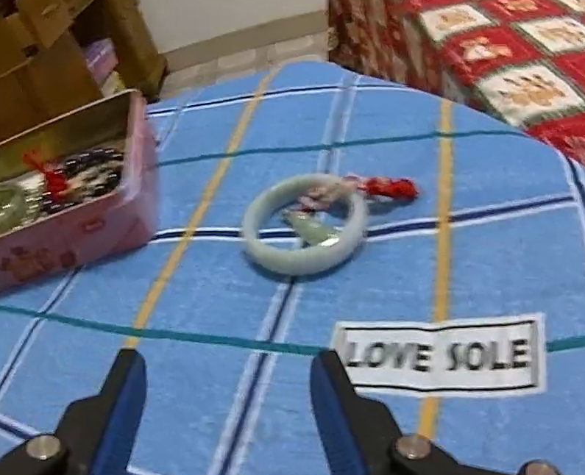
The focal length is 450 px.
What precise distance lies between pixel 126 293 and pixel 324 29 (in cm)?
213.2

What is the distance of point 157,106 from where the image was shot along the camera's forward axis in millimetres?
432

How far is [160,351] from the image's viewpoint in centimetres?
22.4

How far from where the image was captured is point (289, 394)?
0.626ft

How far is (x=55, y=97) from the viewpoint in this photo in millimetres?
1101

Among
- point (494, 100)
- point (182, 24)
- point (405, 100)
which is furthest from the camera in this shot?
point (182, 24)

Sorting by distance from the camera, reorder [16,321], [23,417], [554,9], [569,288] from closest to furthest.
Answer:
[569,288]
[23,417]
[16,321]
[554,9]

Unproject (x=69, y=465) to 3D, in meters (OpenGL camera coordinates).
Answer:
(-0.039, -0.042, -0.067)

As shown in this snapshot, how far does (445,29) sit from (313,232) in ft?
1.166

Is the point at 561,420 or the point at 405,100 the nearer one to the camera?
the point at 561,420

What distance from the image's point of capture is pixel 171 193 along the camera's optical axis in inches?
12.76

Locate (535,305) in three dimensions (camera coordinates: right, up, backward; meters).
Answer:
(0.109, -0.029, -0.178)

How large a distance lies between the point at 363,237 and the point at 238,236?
78 mm

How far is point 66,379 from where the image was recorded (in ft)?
0.725

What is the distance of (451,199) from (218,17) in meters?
2.130

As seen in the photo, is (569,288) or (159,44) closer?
(569,288)

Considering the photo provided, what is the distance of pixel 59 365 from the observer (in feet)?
0.749

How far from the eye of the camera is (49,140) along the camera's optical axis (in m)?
0.371

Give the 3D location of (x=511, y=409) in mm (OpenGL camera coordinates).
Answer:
(89, -66, -154)

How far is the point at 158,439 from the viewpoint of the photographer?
7.34 inches

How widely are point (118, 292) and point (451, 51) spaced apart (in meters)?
0.405

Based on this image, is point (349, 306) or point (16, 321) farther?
point (16, 321)
